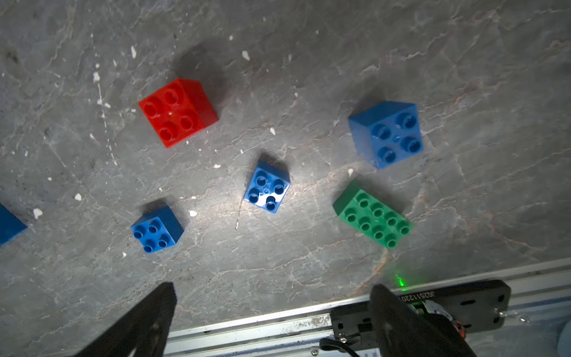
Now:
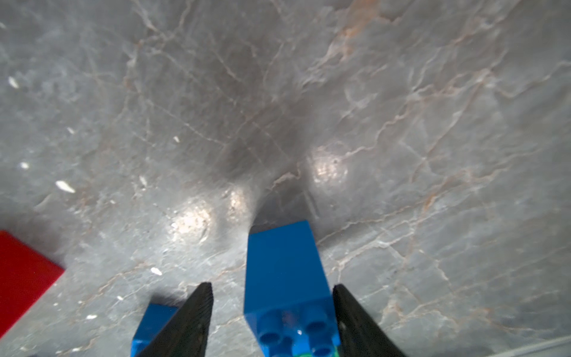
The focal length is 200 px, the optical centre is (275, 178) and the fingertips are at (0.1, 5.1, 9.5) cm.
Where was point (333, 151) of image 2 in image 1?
[401, 53]
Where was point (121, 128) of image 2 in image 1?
[290, 21]
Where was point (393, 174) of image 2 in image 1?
[434, 75]
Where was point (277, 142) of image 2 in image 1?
[372, 42]
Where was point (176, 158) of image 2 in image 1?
[314, 44]
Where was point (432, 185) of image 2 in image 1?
[458, 87]
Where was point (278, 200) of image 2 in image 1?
[362, 85]
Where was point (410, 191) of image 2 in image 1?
[444, 90]
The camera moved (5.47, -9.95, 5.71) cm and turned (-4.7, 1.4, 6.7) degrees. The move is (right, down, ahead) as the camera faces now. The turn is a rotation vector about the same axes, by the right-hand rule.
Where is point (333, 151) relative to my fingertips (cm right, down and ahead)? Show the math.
Same point in image 1: (401, 53)
Lens distortion: small, but non-square pixels can throw off triangulation
Estimated depth: about 8.7 cm
Right of the camera = (x - centre x) * depth / focal length = (333 - 275) * 8.7 / 200 = 2.5 cm
Down from the camera = (y - centre y) * depth / focal length = (151 - 178) * 8.7 / 200 = -1.2 cm
From the fingertips = (right, down, depth) - fingertips = (2.5, -1.2, 8.7) - (0.1, 5.1, 9.5) = (2.4, -6.3, -0.8) cm
Between the fingers? no
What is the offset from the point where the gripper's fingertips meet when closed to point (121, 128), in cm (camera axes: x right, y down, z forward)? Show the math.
Same point in image 1: (290, 21)
Lens distortion: small
Corrected for the turn = (290, 21) rotated by (4.7, -1.4, -6.7) degrees = (265, -8)
Shift in x = 265 - 121 = 144 px
Pixels from centre = 265 - 275 = -10 px
Depth = (focal length * move right - pixels from centre * move ahead) / shift = (200 * 5.47 - (-10) * 5.71) / 144 = (1094 - (-57.1)) / 144 = 1151.1 / 144 = 8.0 cm
Right of the camera = (x - centre x) * depth / focal length = (121 - 275) * 8.0 / 200 = -6.2 cm
Down from the camera = (y - centre y) * depth / focal length = (128 - 178) * 8.0 / 200 = -2.0 cm
From the fingertips = (right, down, depth) - fingertips = (-6.2, -2.0, 8.0) - (0.1, 5.1, 9.5) = (-6.3, -7.1, -1.5) cm
Between the fingers? no
